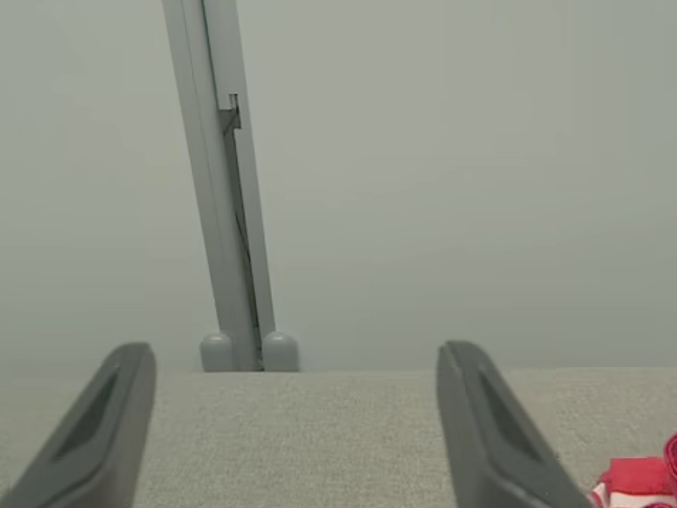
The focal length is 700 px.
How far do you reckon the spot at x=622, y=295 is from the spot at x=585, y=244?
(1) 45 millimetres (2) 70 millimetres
(2)
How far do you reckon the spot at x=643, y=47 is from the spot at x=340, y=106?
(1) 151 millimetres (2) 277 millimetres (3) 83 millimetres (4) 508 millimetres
(2)
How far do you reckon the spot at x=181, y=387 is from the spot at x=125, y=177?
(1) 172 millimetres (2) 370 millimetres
(2)
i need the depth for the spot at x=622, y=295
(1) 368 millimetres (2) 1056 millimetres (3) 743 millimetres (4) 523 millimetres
(3)
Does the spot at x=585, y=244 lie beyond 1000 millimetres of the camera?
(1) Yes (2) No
(2)
